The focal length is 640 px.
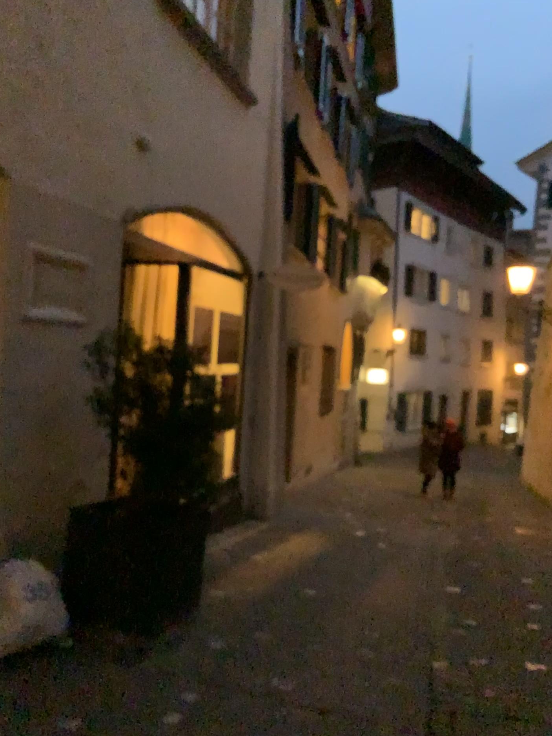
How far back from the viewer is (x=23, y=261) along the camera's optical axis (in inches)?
125

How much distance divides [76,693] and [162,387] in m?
1.54

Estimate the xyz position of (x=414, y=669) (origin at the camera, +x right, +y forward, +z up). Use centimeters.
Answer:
(72, 331, -156)

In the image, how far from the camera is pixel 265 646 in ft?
11.1

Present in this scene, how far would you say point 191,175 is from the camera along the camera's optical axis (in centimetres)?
483

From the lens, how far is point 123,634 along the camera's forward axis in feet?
10.8

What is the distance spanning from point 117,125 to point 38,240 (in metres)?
1.10

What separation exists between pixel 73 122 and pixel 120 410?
1619mm

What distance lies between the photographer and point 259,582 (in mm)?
4448

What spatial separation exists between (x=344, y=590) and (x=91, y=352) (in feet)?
7.88

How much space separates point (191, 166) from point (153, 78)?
2.31 ft

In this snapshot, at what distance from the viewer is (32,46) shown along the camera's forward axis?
10.2 feet

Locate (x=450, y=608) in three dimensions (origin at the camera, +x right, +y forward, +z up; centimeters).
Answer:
(119, 436, -163)

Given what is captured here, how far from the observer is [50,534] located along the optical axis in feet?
12.0

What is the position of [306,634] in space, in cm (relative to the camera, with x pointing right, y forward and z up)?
(17, 361, -150)

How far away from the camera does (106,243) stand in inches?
155

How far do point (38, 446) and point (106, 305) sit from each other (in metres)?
1.00

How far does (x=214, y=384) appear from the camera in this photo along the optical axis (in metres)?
3.89
